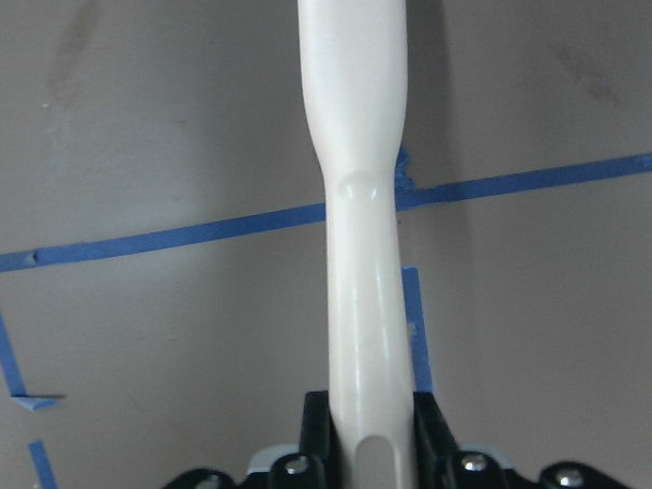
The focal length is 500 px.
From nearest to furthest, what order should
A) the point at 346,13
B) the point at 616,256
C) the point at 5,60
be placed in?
1. the point at 346,13
2. the point at 5,60
3. the point at 616,256

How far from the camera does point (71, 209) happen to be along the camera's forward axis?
0.894ft

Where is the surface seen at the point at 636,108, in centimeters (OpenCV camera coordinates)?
(16.3, -7.1, 25.8)

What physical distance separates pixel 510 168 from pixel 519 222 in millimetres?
30

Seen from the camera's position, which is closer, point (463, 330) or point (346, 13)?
point (346, 13)

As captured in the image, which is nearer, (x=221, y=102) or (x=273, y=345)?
(x=221, y=102)

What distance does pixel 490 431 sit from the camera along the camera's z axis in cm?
30.0

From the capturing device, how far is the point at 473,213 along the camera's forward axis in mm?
271

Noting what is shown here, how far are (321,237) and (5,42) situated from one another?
0.190m

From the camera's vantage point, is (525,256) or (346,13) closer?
(346,13)

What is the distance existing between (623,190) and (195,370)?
26.1 centimetres

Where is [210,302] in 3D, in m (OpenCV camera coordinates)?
(-0.066, 0.033, 0.283)

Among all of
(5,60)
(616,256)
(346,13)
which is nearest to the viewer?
(346,13)

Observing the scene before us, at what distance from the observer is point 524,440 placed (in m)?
0.300

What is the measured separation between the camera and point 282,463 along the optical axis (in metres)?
0.113

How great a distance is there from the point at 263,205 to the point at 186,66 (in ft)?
0.266

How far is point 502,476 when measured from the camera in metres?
0.108

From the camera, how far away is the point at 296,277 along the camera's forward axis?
280mm

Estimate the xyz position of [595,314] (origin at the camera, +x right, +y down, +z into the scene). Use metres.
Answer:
(0.155, 0.040, 0.283)

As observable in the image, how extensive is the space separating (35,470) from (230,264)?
7.15 inches

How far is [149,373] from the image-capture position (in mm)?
293

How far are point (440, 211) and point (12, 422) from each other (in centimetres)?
28.3

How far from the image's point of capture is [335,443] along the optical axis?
13.5cm
